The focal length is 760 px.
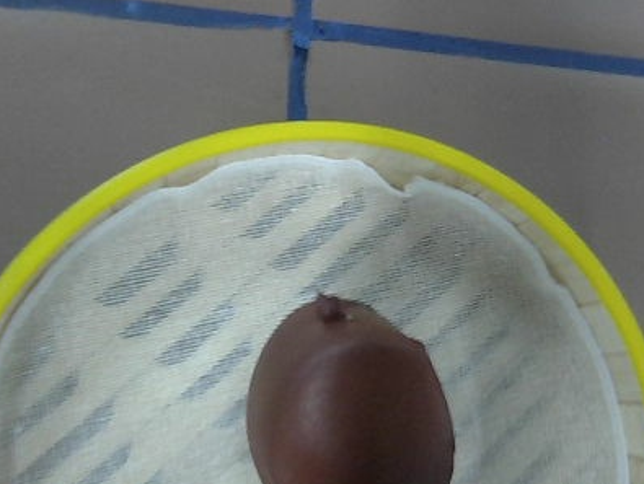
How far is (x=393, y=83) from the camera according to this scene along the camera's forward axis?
370 millimetres

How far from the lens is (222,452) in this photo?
289mm

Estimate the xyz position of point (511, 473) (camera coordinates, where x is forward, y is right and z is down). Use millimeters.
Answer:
(306, 78, 95)

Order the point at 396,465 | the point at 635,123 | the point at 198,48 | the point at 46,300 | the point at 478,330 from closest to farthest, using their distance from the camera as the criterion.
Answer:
the point at 396,465 < the point at 46,300 < the point at 478,330 < the point at 198,48 < the point at 635,123

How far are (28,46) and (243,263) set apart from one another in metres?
0.136

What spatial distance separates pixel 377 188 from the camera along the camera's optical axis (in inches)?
11.96

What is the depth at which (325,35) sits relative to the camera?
0.364m

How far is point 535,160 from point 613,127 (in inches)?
1.95

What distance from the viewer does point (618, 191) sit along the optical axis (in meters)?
0.391

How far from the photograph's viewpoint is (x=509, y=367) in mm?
310

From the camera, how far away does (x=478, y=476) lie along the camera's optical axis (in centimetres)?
30.4

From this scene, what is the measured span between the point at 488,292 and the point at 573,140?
0.122 meters

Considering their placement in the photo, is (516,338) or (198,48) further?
(198,48)

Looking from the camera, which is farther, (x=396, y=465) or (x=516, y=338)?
(x=516, y=338)

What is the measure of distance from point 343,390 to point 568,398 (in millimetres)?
178

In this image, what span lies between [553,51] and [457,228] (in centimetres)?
14.1

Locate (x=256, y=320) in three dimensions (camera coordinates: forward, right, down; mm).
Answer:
(301, -26, 31)

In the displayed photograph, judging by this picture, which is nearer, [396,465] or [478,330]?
[396,465]

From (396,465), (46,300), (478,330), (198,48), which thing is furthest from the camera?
(198,48)

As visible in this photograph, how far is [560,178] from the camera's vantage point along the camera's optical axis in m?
0.384

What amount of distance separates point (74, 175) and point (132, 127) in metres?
0.033

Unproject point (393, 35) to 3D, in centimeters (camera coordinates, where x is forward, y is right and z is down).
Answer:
(37.3, 3.4, -9.9)

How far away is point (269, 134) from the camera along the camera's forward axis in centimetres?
28.5
